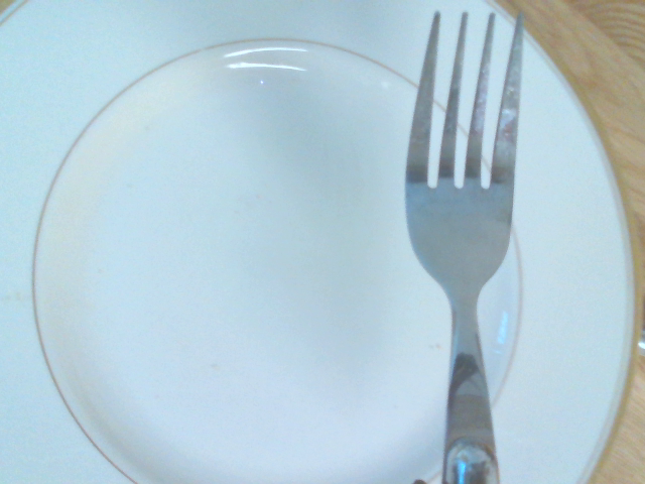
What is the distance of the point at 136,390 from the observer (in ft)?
0.703

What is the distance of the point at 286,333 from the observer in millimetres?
222

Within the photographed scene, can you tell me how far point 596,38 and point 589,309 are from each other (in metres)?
0.105

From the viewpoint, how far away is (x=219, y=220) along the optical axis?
0.218 meters

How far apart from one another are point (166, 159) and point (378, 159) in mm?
76

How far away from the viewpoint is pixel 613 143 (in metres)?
0.242

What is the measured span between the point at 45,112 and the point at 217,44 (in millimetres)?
62

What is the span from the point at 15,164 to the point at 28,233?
0.023m

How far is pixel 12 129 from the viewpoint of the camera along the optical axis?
203mm

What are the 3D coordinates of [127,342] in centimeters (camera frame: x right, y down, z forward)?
(-6.8, 3.7, 21.4)

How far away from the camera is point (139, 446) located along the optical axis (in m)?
0.214

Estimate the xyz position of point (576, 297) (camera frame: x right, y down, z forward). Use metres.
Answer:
(0.093, 0.022, 0.225)

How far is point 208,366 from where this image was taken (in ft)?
0.714

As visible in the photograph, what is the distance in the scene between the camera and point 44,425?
8.11 inches

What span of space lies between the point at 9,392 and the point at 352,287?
0.396 feet

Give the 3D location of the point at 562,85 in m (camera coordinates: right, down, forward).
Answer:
(0.090, -0.057, 0.234)

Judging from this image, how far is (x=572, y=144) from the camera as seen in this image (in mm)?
231

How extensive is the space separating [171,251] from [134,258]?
1.3 centimetres
